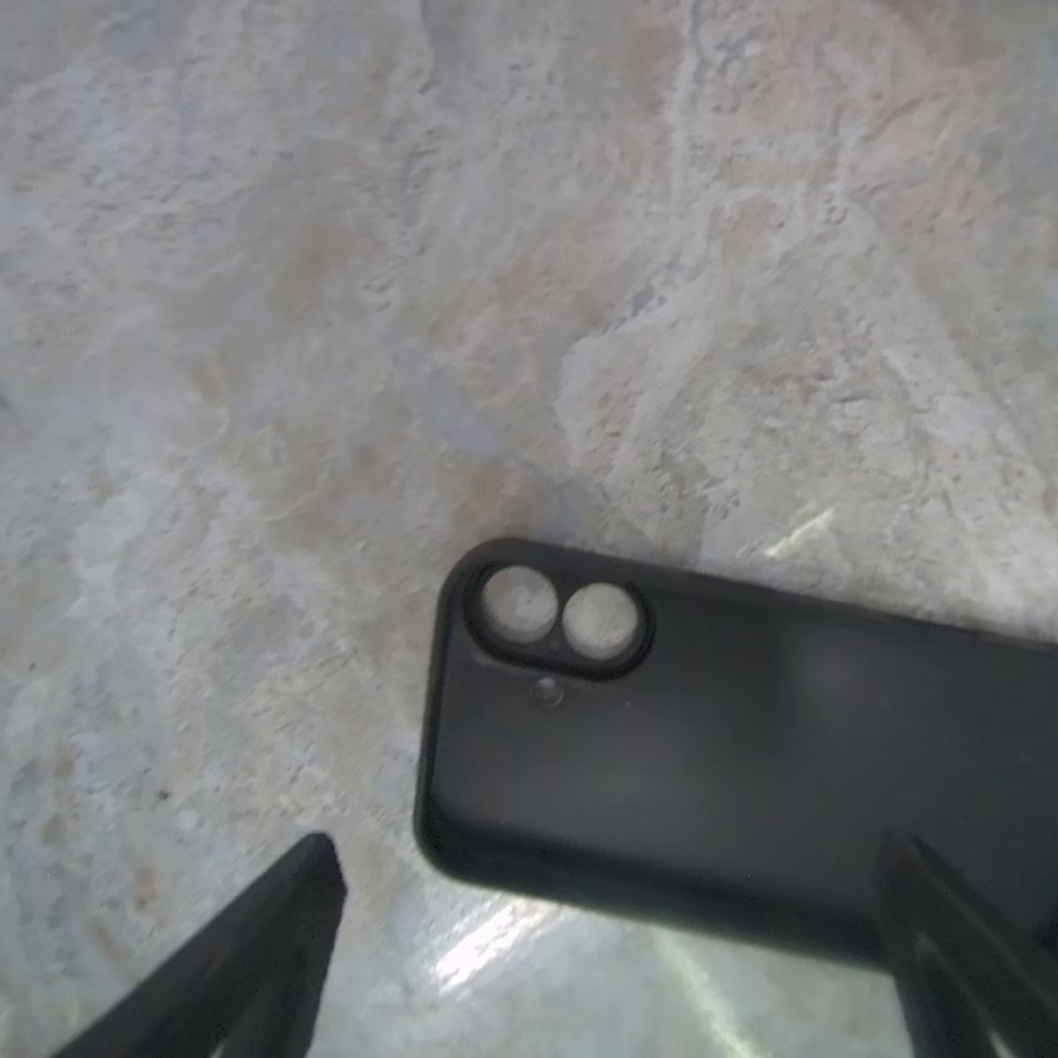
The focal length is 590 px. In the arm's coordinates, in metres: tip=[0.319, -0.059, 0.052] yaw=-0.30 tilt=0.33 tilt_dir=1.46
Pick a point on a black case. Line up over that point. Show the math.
Black case: at (771, 759)
Going straight down, the gripper lands at: (613, 752)
Error right in the picture: about 0.034 m
Error up in the picture: about 0.000 m
Picture right, in the arm's axes = (cos(yaw), sin(yaw)) = (cos(-0.30), sin(-0.30)) = (0.955, -0.296)
Picture up, in the arm's axes = (-sin(yaw), cos(yaw)) = (0.296, 0.955)
Move = error right * picture right + error up * picture up = 0.034 * (0.955, -0.296) + 0.000 * (0.296, 0.955) = (0.032, -0.010) m
Target = tip + move = (0.319, -0.059) + (0.032, -0.010) = (0.351, -0.069) m
Length of the move = sqrt(0.032^2 + (-0.010)^2) = 0.034 m
Lined up already (within 0.02 m)? 0.034 >= 0.02, so no
